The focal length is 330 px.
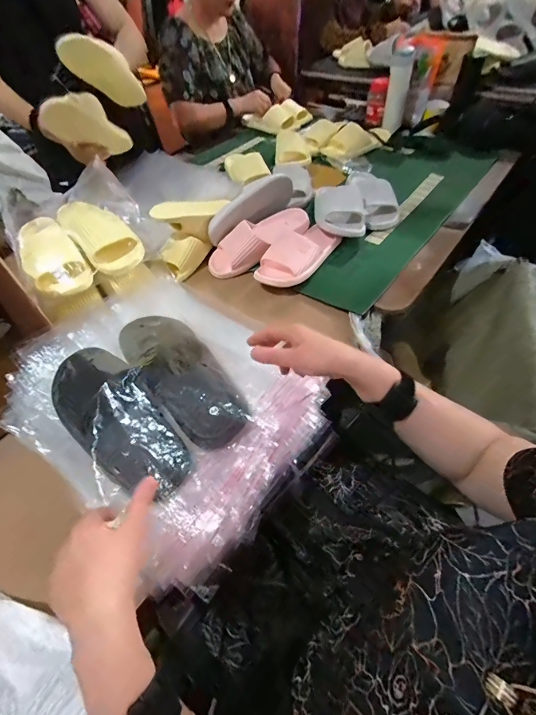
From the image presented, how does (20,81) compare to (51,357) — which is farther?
(20,81)

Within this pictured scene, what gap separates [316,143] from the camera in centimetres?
123.9

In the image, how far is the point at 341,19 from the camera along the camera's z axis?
177.3cm

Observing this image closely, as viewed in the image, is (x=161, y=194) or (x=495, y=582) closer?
(x=495, y=582)

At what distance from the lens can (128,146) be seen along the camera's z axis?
2.990 ft

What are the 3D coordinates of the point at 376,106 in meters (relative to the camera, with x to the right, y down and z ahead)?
(0.435, -1.006, 1.321)

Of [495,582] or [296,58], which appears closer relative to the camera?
[495,582]

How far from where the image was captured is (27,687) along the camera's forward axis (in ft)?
1.077

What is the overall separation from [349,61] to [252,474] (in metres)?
1.952

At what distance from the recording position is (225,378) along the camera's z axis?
1.611 feet

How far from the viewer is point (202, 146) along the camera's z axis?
4.965 feet

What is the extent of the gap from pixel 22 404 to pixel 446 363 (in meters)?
1.002

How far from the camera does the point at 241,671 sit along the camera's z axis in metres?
0.426

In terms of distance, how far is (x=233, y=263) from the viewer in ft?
2.516

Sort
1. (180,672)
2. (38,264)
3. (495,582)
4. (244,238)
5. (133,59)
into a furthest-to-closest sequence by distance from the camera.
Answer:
(133,59)
(244,238)
(38,264)
(180,672)
(495,582)

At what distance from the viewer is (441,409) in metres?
0.403

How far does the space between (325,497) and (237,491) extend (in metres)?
0.192

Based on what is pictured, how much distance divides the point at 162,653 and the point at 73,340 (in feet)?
1.585

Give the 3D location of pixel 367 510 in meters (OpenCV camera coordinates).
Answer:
(0.156, 0.240, 0.516)

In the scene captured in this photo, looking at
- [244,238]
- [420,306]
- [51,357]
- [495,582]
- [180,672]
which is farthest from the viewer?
[420,306]

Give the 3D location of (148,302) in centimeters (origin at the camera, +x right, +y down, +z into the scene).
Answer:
(-23.5, -10.9, 64.9)

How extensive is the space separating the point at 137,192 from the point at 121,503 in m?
1.147

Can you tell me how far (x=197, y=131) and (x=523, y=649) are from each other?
5.683ft
